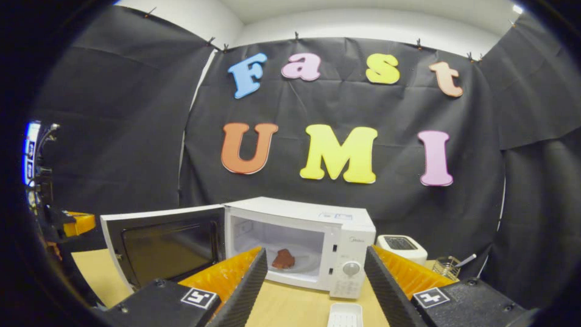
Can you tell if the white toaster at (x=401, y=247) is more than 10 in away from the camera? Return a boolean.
True

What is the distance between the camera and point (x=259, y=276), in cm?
About 11.6 cm

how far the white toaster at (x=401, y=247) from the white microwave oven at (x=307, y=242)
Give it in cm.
About 37.6 cm

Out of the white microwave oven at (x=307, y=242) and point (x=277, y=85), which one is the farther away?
Point (x=277, y=85)

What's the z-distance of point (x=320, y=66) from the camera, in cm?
About 104.2 cm

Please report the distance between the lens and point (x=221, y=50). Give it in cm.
About 122.9 cm

